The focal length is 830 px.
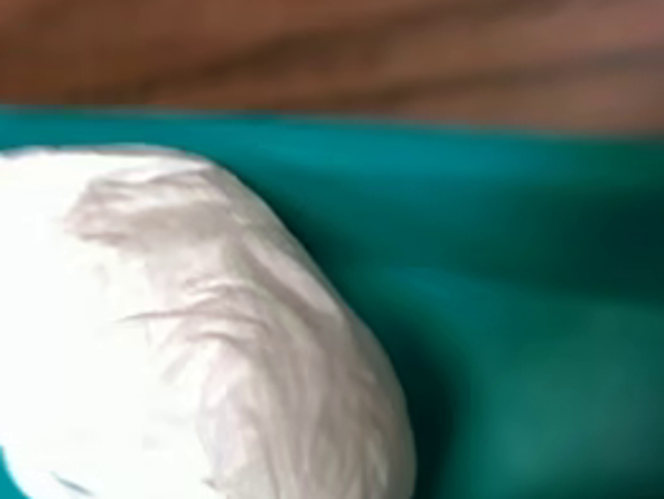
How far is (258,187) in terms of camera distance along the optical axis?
11.1 cm

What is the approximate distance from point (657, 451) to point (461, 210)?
3.7cm

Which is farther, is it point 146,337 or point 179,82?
point 179,82

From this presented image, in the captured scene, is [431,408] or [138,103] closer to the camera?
[431,408]

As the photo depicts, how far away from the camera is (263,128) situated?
4.22 inches

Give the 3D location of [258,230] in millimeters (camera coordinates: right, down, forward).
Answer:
(-9, -2, 105)

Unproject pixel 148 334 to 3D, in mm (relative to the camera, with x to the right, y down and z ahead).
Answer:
(-22, 10, 98)

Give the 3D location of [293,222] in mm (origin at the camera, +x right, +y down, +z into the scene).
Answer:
(-5, -4, 115)

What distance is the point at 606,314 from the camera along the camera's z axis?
0.331ft

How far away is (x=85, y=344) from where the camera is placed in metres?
0.10

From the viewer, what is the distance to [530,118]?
0.11 m

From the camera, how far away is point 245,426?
0.290ft

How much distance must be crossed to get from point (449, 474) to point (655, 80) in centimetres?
5.5

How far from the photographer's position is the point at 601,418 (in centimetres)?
10.0

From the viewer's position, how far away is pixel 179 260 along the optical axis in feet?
0.34

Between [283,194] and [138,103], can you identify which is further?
[138,103]

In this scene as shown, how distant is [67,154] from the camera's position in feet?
0.38

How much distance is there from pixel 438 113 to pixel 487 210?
0.02 metres

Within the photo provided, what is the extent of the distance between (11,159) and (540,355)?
0.08 meters
